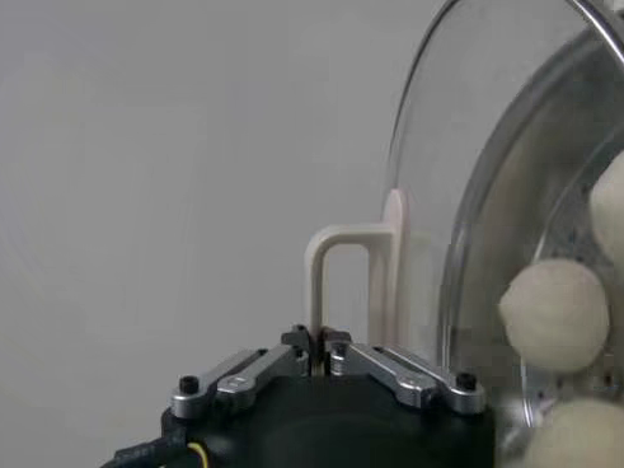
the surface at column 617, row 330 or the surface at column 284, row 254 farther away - The surface at column 284, row 254
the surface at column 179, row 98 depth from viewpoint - 48.7 cm
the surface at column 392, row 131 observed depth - 50.1 cm
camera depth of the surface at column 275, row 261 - 50.3 cm
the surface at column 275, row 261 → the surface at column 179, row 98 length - 22.3 cm
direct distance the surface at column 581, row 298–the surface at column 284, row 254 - 31.2 cm
